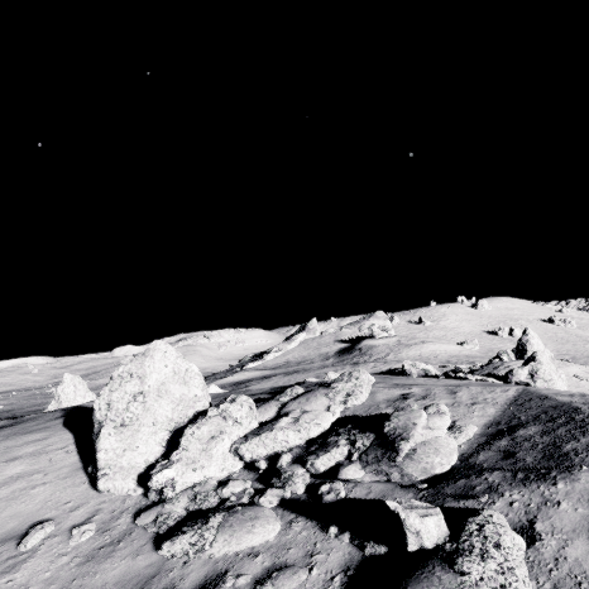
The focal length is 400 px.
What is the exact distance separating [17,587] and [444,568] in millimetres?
7006

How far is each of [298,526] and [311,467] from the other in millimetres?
1385

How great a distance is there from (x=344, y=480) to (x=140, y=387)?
247 inches

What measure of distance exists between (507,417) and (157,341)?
29.9 feet

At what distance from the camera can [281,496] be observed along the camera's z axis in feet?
24.1

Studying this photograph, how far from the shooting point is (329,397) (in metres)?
10.6

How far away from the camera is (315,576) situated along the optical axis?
216 inches

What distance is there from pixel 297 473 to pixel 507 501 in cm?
359

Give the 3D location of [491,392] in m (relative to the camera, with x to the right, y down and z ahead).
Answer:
(5.18, 2.64, 11.34)

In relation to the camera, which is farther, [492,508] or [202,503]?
[202,503]

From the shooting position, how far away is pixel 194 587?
583 centimetres

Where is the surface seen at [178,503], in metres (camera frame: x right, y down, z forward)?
(-2.34, 4.19, 8.02)

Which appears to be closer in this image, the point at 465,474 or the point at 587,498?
the point at 587,498

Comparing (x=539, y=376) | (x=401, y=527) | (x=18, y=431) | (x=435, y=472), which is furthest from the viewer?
(x=539, y=376)

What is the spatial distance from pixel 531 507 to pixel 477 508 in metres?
0.66

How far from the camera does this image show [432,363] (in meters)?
72.1

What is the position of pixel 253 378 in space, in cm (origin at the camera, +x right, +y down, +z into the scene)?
(-814, 1615, 7663)

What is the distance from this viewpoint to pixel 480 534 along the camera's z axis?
202 inches

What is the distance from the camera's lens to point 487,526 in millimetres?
5213

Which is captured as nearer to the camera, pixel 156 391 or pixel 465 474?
pixel 465 474

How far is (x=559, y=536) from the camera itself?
16.9ft

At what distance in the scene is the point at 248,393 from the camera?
51.6 ft

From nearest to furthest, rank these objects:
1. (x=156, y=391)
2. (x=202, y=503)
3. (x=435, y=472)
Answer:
(x=435, y=472)
(x=202, y=503)
(x=156, y=391)
